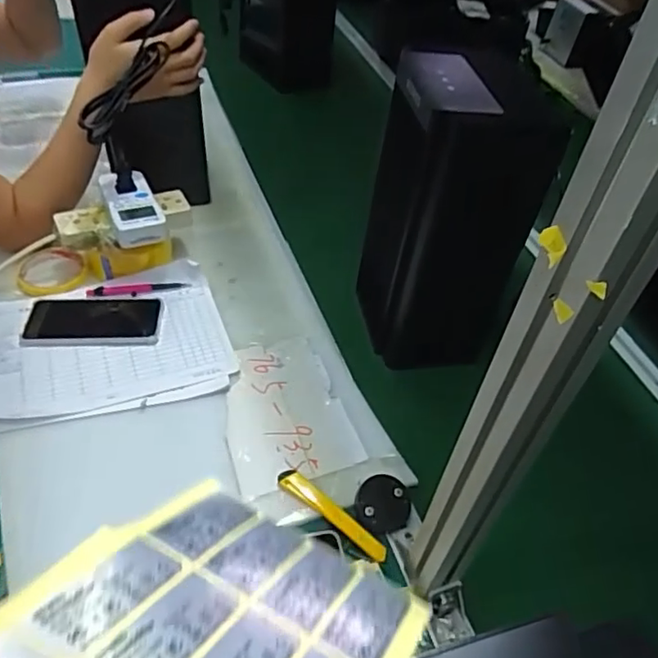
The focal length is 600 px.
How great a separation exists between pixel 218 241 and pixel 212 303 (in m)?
0.148

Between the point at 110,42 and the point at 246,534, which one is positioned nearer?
the point at 246,534

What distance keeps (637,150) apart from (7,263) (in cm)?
83.8

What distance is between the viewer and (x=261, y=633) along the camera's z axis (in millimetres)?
210

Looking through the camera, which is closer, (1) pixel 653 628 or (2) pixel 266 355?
(1) pixel 653 628

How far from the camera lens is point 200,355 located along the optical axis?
77.0 cm

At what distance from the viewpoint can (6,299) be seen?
0.835 m

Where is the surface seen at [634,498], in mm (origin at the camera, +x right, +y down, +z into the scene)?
(357, 197, 666)

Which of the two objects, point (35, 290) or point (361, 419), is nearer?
point (361, 419)

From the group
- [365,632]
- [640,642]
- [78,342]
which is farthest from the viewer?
[78,342]

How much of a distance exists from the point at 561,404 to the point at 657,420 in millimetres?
450

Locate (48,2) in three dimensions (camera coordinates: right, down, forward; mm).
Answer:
(-447, -524, 1009)

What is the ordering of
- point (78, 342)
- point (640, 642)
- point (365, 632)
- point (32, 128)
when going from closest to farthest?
1. point (365, 632)
2. point (640, 642)
3. point (78, 342)
4. point (32, 128)

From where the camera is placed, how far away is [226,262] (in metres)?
0.919

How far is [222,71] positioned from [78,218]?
2.323 feet

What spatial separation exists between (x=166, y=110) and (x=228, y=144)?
7.43 inches

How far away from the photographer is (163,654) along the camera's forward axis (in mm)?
193

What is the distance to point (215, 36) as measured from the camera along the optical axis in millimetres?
1335

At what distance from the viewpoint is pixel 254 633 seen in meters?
0.209

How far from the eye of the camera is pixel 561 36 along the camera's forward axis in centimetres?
156.7

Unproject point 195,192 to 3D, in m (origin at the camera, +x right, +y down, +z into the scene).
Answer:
(-0.215, -0.221, 0.995)

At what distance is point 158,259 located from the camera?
0.829 m

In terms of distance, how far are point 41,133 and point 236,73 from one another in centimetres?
43.8
